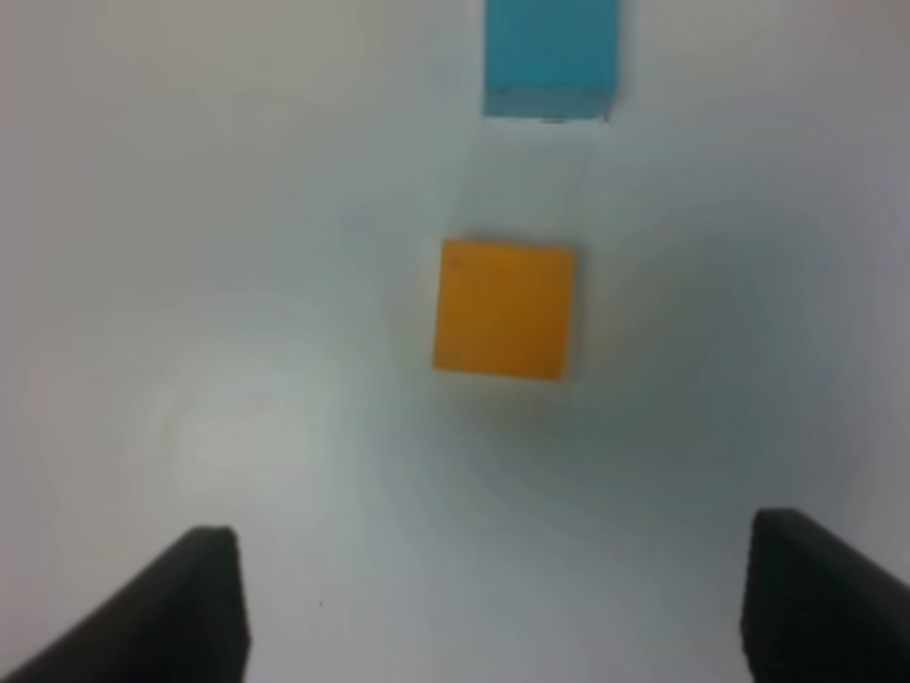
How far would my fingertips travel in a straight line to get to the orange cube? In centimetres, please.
Around 14.6 centimetres, I'd say.
